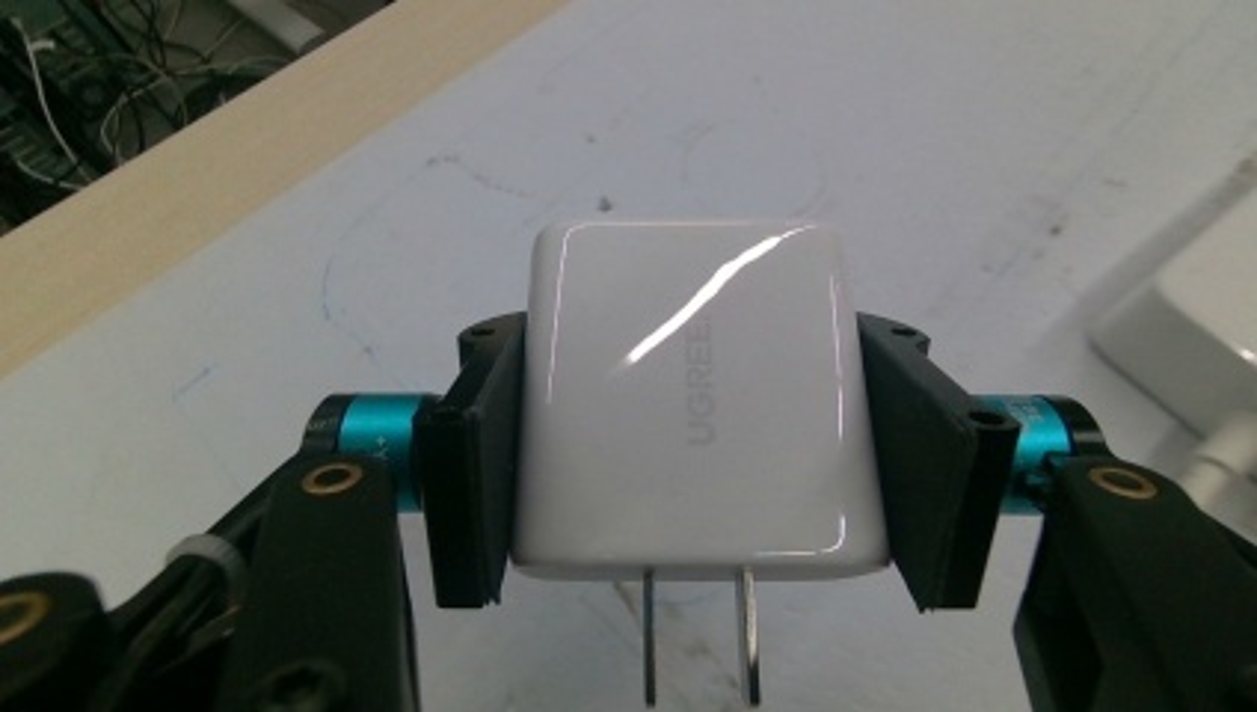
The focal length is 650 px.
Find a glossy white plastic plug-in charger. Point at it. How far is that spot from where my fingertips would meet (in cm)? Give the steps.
Where the fingertips would meet: pixel (683, 398), depth ≈ 11.4 cm
Glossy white plastic plug-in charger: pixel (701, 467), depth ≈ 8.9 cm
Forward = object depth - fingertip depth = 8.9 - 11.4 = -2.5 cm
Right of the fingertips ≈ 0.0 cm
Down from the fingertips ≈ 0.8 cm
Straight-line distance = sqrt(forward^2 + right^2 + down^2) = sqrt((-2.5)^2 + 0.0^2 + 0.8^2) = 2.6 cm
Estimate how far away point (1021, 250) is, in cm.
20.8
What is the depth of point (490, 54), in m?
0.27
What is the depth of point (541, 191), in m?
0.23
